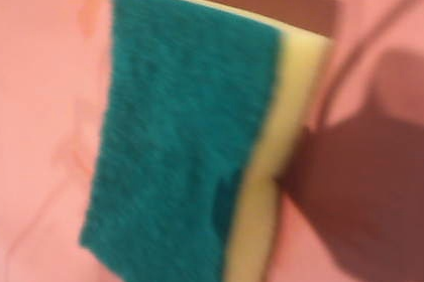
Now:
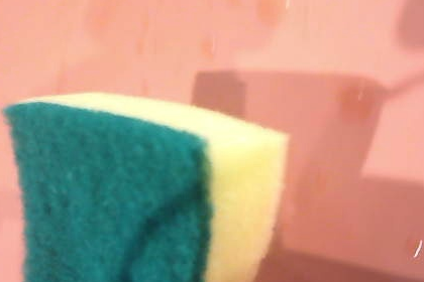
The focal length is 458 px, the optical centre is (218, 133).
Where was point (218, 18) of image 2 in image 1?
out of view
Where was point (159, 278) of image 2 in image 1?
moved
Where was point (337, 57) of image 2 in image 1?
out of view
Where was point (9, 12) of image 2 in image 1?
out of view
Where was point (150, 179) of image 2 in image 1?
moved
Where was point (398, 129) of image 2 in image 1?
out of view
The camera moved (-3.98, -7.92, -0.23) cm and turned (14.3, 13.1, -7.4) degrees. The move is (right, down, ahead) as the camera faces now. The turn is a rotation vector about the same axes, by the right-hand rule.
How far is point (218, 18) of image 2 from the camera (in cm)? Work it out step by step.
In image 1: out of view, so can't triangulate
Estimated depth ≈ 19.4 cm
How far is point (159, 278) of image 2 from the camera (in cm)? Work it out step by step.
In image 1: it moved, so can't triangulate
Estimated depth ≈ 9.9 cm
